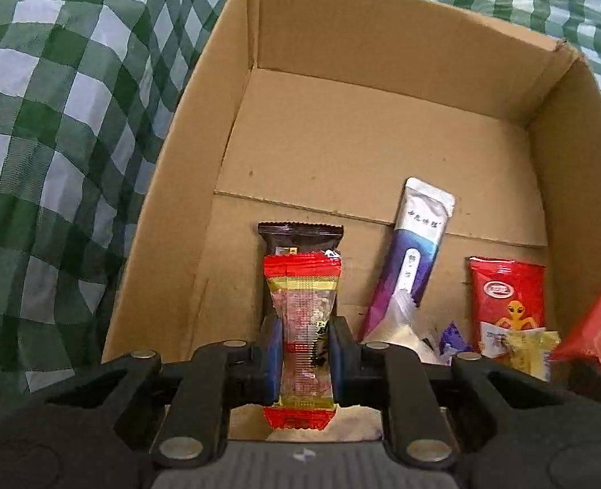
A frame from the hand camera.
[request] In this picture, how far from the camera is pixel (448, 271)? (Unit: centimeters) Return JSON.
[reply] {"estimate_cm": 29.1}
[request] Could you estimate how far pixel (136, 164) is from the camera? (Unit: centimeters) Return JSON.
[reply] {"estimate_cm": 30.9}
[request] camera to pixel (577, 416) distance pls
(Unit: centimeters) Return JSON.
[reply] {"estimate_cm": 6.1}
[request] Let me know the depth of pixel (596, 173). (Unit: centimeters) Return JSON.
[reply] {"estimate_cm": 25.0}
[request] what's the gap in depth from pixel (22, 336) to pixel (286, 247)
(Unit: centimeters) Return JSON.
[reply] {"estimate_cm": 9.8}
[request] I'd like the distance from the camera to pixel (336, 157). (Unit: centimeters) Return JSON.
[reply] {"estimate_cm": 31.9}
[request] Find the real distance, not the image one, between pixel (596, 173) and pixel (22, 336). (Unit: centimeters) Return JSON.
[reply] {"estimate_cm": 37.5}
